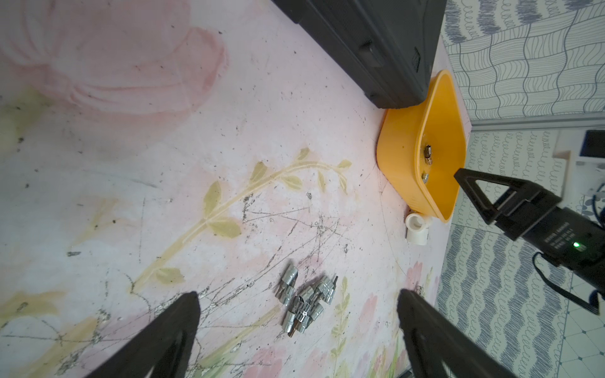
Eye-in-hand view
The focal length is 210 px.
**Q: in the gripper frame, how should the end effector translate to align with the black case at (379, 37)? Roughly is fine.**
right: 7 cm, up: 11 cm

**distance camera the black case at (379, 37)
Roughly is fine.**
19 cm

